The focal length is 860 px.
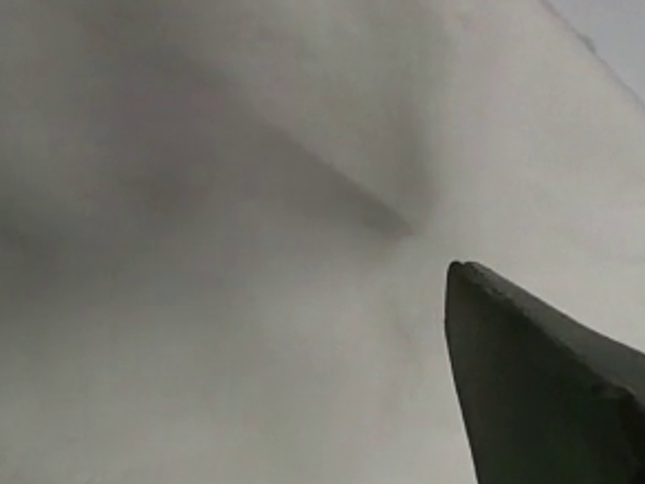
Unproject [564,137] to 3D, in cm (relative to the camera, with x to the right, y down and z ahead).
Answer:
(5.2, -2.3, 18.9)

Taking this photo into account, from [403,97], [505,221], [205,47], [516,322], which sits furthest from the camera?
[505,221]

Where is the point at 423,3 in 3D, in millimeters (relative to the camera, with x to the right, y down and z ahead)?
(19, -45, 159)

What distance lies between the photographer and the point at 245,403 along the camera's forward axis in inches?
7.30

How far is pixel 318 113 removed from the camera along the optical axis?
0.520ft

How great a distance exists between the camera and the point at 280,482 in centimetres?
19.8

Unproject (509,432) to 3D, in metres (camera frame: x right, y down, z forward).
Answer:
(0.024, 0.025, 0.120)

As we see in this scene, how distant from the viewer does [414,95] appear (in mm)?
166

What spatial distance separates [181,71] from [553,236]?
0.10 meters

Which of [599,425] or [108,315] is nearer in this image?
[599,425]

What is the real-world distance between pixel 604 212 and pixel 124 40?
0.394 feet

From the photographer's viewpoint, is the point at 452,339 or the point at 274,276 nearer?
the point at 452,339

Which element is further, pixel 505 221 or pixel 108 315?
pixel 505 221

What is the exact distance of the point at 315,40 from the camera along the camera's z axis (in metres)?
0.15

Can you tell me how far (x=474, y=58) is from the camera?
0.17m

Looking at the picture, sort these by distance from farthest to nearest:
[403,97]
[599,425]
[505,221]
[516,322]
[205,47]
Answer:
[505,221] > [403,97] > [205,47] > [516,322] > [599,425]

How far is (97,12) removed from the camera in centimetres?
13.6

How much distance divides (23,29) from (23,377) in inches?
2.62

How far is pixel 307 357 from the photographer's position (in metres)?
0.19

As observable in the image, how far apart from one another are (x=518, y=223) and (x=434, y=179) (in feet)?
0.09

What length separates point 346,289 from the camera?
0.601ft

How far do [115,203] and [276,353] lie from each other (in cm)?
5.1

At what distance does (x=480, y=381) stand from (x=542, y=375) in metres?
0.03
